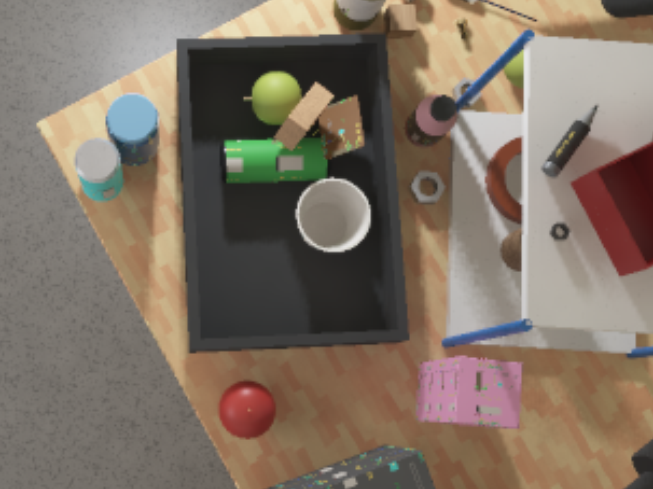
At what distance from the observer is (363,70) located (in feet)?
5.010

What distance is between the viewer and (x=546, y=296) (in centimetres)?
118.2

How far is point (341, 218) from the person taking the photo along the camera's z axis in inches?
58.74

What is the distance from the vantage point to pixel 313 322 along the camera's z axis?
147.3cm

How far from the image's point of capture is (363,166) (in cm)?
150.9

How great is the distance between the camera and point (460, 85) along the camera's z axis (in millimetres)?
1528

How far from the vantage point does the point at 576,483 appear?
149.5 cm

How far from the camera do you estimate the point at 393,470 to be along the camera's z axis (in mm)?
1259

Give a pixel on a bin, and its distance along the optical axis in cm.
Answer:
[641,207], 120.5 cm
